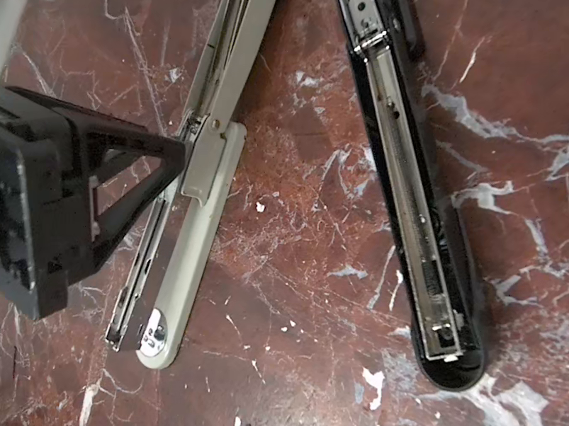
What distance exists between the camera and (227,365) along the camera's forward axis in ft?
0.902

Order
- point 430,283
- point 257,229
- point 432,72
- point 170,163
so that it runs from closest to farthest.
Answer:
point 430,283 < point 432,72 < point 170,163 < point 257,229

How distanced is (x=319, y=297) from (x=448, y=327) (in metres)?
0.078

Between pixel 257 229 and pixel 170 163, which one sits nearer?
pixel 170 163

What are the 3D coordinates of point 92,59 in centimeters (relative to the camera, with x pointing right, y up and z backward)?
(-16.2, 12.1, -40.2)

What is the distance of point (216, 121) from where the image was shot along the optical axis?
278mm

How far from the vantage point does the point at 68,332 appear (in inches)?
14.50

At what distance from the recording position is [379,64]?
0.216m

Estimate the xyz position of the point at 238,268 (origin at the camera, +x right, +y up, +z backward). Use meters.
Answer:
(-0.027, -0.030, -0.279)

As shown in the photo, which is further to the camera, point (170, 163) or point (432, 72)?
point (170, 163)

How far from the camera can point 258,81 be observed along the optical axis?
11.42 inches

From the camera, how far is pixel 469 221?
0.208 metres

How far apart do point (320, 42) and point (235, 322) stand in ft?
0.513

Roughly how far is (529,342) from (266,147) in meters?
0.163

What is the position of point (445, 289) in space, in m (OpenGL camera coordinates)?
(0.061, -0.028, -0.183)

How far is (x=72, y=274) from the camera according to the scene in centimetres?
19.1

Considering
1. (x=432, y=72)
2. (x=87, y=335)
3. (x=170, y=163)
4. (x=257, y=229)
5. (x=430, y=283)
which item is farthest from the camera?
(x=87, y=335)

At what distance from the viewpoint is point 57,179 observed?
0.560 ft

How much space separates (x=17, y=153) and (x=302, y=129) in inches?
5.83

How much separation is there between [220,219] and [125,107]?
5.28 inches

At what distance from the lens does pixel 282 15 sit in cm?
28.7

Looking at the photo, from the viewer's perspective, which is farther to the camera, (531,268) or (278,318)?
(278,318)
